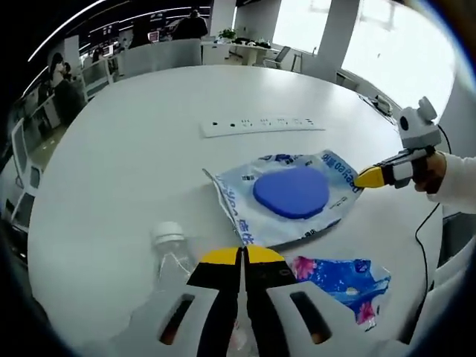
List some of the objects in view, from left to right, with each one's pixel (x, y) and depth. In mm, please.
white power strip: [222, 128]; 273 mm
office chair: [276, 62]; 2108 mm
blue plastic lid: [301, 192]; 189 mm

